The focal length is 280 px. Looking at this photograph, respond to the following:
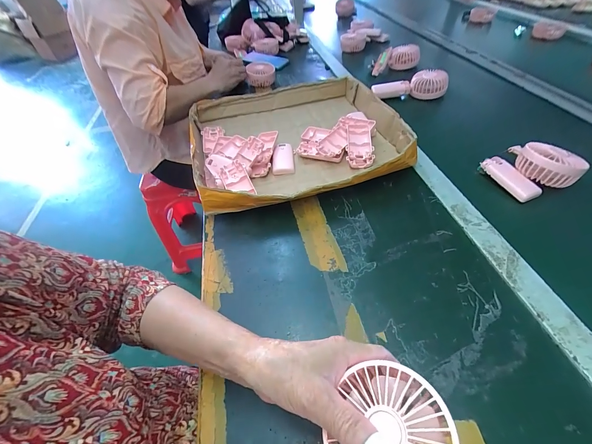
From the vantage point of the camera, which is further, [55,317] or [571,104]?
[571,104]

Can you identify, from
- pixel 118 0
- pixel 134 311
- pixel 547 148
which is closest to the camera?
pixel 134 311

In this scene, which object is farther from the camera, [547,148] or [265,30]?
[265,30]

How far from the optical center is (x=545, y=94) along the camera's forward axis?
685mm

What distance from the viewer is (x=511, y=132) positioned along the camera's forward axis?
67.3cm

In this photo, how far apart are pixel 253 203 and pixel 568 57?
131.1 centimetres

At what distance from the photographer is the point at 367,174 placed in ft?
1.515

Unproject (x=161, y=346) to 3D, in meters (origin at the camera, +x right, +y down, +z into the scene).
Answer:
(-0.136, 0.126, 0.279)

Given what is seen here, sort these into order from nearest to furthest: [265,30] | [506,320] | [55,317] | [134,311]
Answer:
[55,317]
[134,311]
[506,320]
[265,30]

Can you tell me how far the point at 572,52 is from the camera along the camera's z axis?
97.7cm

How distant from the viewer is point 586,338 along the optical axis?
302mm

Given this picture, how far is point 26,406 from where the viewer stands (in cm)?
16.2

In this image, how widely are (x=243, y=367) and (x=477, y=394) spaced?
24.5cm

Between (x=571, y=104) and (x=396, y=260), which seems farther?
(x=571, y=104)

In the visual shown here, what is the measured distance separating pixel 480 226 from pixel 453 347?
0.200 meters

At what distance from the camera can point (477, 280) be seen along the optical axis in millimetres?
365

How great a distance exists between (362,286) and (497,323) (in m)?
0.160

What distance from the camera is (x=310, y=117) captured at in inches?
26.59

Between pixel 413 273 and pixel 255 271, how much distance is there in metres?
0.222

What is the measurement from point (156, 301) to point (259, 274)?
14.5 centimetres

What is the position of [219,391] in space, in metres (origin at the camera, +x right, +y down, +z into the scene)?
(-0.085, 0.188, 0.306)

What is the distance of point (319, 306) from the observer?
36.0cm

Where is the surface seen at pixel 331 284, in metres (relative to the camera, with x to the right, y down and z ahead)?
(0.049, 0.086, 0.379)
